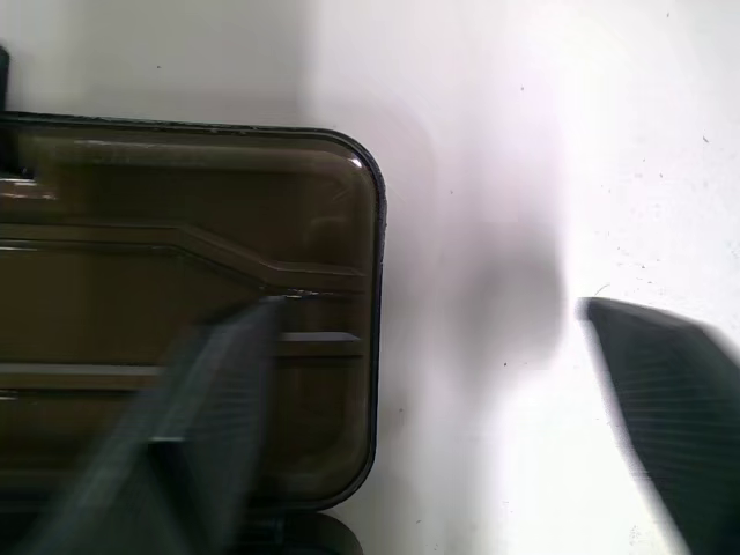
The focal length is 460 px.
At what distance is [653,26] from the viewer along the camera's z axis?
0.12m

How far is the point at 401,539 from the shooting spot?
11.0 cm

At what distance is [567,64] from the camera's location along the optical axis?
112 millimetres

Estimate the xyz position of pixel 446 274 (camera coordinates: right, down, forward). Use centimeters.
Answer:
(2.0, -0.1, 10.8)

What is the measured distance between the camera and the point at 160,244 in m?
0.09

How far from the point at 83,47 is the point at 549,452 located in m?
0.14

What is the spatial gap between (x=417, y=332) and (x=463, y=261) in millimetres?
20

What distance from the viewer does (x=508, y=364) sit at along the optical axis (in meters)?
0.11

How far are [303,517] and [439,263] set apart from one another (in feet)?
0.21

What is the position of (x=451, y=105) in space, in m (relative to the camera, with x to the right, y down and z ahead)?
(0.021, -0.041, 0.108)

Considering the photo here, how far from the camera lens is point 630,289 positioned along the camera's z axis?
0.12 m

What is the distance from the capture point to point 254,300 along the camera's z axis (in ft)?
0.31

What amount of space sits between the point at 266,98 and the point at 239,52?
0.01 m

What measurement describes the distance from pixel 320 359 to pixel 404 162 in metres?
0.05

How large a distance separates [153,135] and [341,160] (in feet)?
0.14

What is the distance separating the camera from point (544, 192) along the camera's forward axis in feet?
0.36

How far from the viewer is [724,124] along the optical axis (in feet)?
0.39

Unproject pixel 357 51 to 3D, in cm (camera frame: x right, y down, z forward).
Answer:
(-0.1, -5.3, 10.6)
